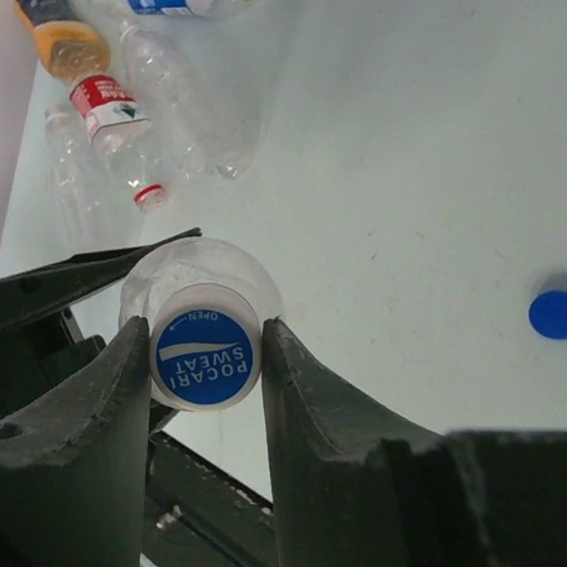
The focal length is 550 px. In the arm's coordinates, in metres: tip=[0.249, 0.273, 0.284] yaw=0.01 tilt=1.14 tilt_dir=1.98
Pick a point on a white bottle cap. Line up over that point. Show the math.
White bottle cap: pixel (207, 326)
Where the gripper would land: (482, 324)
Error right in the image ≈ 0.014 m (measured parallel to the ground, though from here the point appears left of the landing spot)
Error up in the image ≈ 0.001 m
Image right, in the arm's axes = (cos(yaw), sin(yaw)) = (cos(0.01), sin(0.01)) = (1.000, 0.010)
Image up, in the arm's axes = (-sin(yaw), cos(yaw)) = (-0.010, 1.000)
Move = error right * image right + error up * image up = 0.014 * (1.000, 0.010) + 0.001 * (-0.010, 1.000) = (0.014, 0.001) m
New position = tip + move = (0.249, 0.273) + (0.014, 0.001) = (0.263, 0.274) m
Distance to move = sqrt(0.014^2 + 0.001^2) = 0.014 m
Lined up to begin with (within 0.02 m)? 0.014 < 0.02, so yes
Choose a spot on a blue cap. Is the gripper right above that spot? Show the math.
Blue cap: pixel (557, 308)
Where the gripper would land: (482, 324)
Error right in the image ≈ 0.045 m
Error up in the image ≈ 0.010 m
Image right, in the arm's axes = (cos(yaw), sin(yaw)) = (cos(0.01), sin(0.01)) = (1.000, 0.010)
Image up, in the arm's axes = (-sin(yaw), cos(yaw)) = (-0.010, 1.000)
Move = error right * image right + error up * image up = 0.045 * (1.000, 0.010) + 0.010 * (-0.010, 1.000) = (0.045, 0.010) m
New position = tip + move = (0.249, 0.273) + (0.045, 0.010) = (0.294, 0.283) m
Distance to move = sqrt(0.045^2 + 0.010^2) = 0.046 m
Lined up (within 0.02 m)? 0.046 >= 0.02, so no
